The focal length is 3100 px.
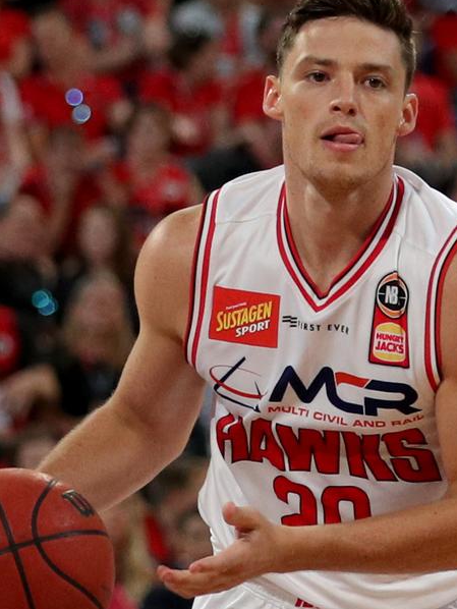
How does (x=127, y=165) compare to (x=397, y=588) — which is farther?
(x=127, y=165)

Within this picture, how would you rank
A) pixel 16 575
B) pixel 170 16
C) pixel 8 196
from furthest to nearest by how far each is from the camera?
1. pixel 170 16
2. pixel 8 196
3. pixel 16 575

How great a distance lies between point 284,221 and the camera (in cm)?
735

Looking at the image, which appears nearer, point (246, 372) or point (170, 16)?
point (246, 372)

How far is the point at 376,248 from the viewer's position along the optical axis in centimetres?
708

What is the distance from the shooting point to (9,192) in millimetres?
17283

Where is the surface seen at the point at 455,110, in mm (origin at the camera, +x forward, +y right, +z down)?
(21819, 1597, -1364)

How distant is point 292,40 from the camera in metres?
7.26

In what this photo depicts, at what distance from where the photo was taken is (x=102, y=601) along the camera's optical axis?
6651 mm

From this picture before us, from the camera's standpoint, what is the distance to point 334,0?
23.3 ft

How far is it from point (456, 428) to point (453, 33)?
16105mm

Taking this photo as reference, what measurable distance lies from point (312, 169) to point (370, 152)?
14 centimetres

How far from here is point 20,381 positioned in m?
14.9

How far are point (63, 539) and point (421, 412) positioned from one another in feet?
2.88

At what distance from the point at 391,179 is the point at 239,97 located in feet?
41.9

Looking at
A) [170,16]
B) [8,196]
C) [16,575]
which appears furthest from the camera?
[170,16]

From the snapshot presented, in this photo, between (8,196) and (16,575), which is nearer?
(16,575)

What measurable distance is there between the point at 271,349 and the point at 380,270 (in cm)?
31

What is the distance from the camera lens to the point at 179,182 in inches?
712

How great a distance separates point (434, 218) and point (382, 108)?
324 mm

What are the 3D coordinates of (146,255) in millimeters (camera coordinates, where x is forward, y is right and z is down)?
(7516, -200, -120)

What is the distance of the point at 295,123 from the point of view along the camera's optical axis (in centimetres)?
703

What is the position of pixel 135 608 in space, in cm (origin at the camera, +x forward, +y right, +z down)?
(1318, -39, 129)
